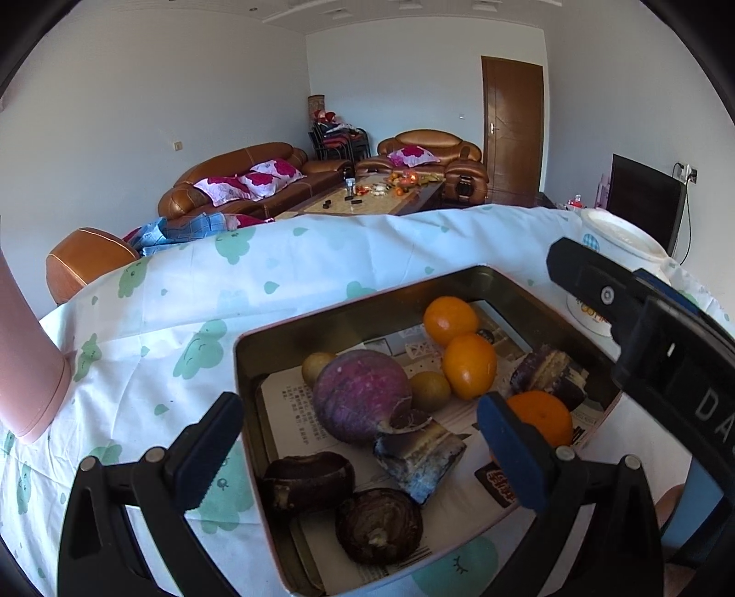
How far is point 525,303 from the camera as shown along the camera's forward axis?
7.19 inches

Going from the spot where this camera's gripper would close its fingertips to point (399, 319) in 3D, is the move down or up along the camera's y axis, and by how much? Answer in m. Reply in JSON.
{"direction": "up", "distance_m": 0.031}

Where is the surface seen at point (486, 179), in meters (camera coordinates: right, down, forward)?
(1.414, -1.494, 2.637)

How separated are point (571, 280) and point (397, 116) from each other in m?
4.314

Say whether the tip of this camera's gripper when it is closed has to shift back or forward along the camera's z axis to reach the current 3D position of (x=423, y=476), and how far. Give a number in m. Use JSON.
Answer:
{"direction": "back", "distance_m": 0.029}

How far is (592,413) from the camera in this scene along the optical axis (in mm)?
128

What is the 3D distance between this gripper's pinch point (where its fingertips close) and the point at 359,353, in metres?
0.018

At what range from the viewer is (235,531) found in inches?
4.18

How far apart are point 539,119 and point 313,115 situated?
10.920 ft

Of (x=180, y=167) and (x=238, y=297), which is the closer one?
(x=238, y=297)

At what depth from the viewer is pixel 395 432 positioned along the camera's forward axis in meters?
0.117

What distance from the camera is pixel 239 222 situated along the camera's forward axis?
133.7cm

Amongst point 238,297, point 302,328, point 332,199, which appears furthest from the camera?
point 332,199

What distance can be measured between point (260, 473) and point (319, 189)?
2.861 metres

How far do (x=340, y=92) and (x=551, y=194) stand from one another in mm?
3417

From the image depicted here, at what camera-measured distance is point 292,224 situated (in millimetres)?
257

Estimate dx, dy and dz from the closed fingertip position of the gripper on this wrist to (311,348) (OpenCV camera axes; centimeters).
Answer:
(-3.3, -1.1, 6.2)

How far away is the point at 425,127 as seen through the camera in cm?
328.0

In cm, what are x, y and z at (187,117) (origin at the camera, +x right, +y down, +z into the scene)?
(-169.5, -193.9, 186.2)

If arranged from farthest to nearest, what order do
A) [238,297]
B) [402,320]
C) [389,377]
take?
[238,297] → [402,320] → [389,377]

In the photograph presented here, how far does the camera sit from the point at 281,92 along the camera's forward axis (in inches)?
113.22

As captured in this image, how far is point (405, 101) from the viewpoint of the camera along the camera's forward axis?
3.121m

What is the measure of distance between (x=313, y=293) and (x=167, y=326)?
0.495 feet

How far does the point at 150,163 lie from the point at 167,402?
8.839 ft

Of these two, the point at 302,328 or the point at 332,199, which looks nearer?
the point at 302,328

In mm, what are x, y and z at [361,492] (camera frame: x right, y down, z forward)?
(1, 81, 109)

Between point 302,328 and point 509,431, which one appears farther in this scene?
point 302,328
